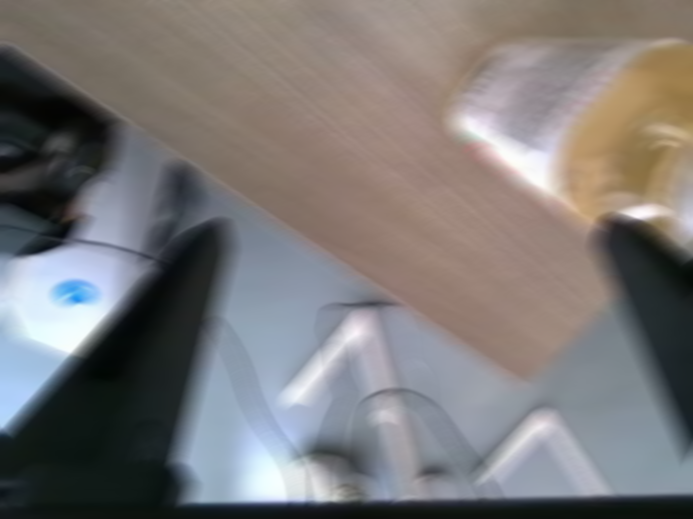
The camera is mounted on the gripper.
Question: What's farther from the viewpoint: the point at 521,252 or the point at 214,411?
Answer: The point at 214,411.

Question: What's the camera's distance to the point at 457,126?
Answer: 25.0 centimeters.

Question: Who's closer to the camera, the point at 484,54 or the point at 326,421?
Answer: The point at 484,54.

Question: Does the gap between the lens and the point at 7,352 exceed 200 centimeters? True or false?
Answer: False.

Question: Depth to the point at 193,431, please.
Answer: 122.2 centimeters.

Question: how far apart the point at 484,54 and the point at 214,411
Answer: 114.9 centimeters.

